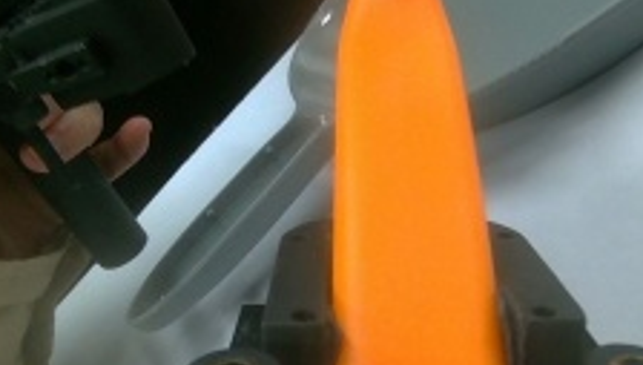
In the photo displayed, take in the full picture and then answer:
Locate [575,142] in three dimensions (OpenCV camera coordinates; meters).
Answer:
(0.080, -0.012, 0.194)

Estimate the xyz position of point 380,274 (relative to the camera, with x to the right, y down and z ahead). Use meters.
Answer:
(0.008, 0.012, 0.083)

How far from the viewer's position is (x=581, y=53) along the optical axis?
193 millimetres

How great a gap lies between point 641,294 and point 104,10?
14.4 cm

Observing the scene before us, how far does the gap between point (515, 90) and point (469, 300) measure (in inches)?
5.36

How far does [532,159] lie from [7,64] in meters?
0.154

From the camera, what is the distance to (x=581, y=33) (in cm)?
18.4

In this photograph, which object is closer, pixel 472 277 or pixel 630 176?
pixel 472 277

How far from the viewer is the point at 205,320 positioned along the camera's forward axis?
10.40 inches

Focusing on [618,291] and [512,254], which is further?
[618,291]

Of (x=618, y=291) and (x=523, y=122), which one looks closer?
(x=618, y=291)

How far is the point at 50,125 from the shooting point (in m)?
0.216

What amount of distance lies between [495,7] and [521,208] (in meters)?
0.114

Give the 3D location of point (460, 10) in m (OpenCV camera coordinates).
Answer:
(0.063, -0.077, 0.287)

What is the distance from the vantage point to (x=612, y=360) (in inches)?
2.71

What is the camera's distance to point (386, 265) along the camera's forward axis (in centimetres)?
8.3

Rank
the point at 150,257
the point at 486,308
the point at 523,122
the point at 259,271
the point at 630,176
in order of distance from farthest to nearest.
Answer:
the point at 150,257 → the point at 259,271 → the point at 523,122 → the point at 630,176 → the point at 486,308

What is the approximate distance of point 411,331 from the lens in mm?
78

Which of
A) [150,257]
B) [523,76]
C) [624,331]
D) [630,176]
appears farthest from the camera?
[150,257]

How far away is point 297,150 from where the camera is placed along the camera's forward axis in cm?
22.7

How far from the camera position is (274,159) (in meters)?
0.233

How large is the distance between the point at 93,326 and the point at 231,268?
141mm

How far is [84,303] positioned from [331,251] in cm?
29.6
